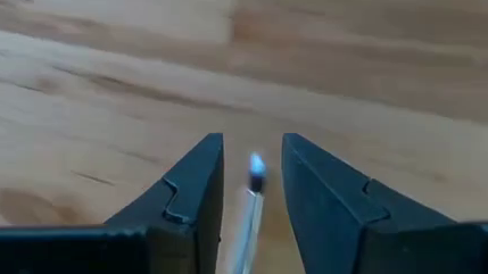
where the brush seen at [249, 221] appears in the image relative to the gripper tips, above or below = below
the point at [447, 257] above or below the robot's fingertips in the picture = below
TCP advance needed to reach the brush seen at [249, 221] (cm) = 0.7
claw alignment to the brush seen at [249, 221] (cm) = left: 0.1; down: 3.3
